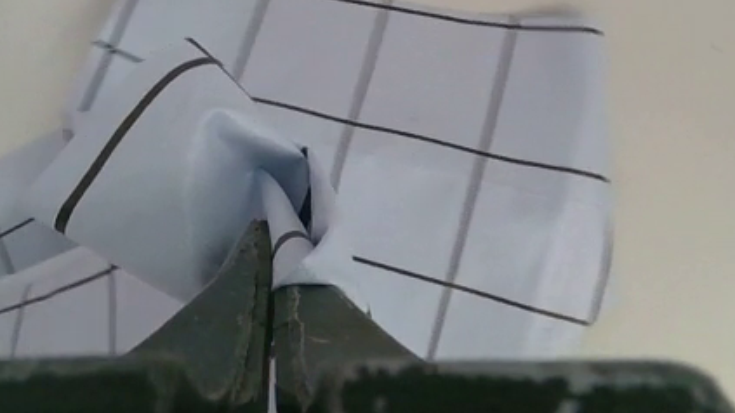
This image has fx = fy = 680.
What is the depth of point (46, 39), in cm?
50.6
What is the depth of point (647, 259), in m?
0.388
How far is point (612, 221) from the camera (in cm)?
39.4
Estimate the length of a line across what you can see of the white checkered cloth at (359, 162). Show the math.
Real size ≈ 41.6 cm
Endpoints: (1, 160), (607, 165)
Size in pixels = √((607 − 1)² + (165 − 160)²) = 606 px
